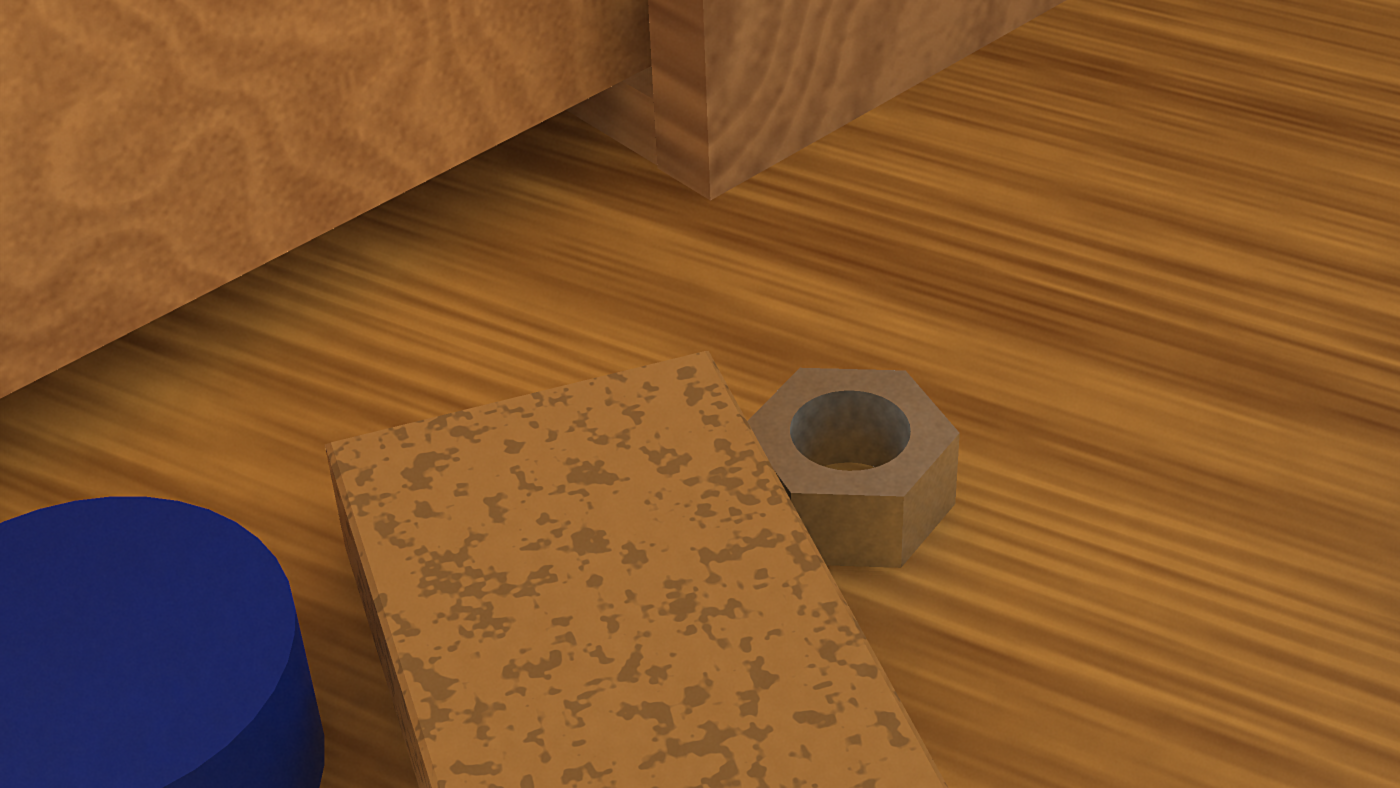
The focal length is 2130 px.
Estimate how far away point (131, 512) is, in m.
0.267
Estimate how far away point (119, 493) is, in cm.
30.5
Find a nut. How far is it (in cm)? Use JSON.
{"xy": [865, 434], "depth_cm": 30.1}
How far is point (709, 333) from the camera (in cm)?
32.8
